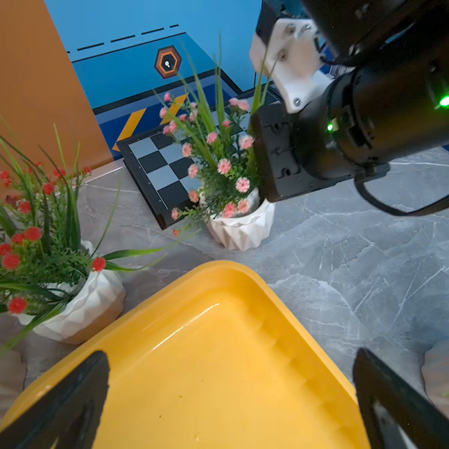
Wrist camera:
How far do I shift left or right to line up with the shallow yellow plastic storage box at pixel (223,376)?
left 0.9 cm
Which direction, up or down in its own view, must the hand go to point right at the shallow yellow plastic storage box at pixel (223,376)?
a) up b) down
b
Camera-to-shallow yellow plastic storage box at pixel (223,376) range?
a) 16.3 cm b) 43.4 cm c) 26.6 cm
c
